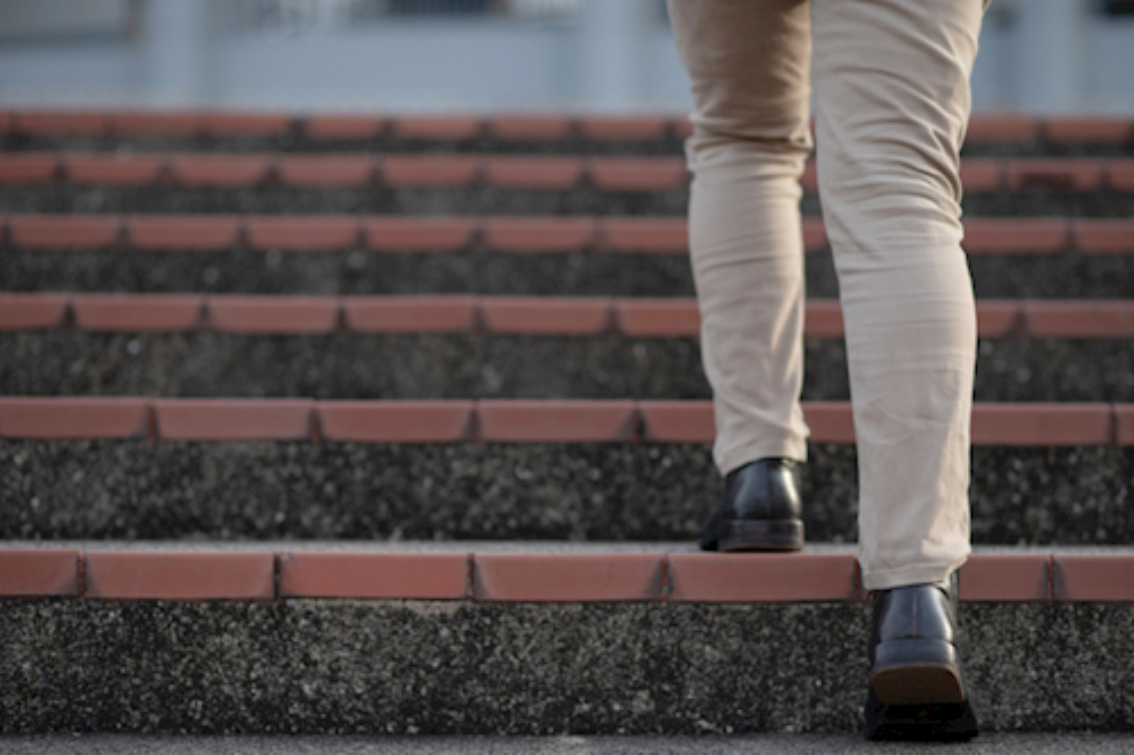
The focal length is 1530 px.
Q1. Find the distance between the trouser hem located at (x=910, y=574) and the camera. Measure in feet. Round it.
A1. 4 feet

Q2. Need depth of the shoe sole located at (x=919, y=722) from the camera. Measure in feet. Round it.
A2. 5 feet

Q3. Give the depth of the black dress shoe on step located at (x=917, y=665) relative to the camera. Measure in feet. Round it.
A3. 4 feet

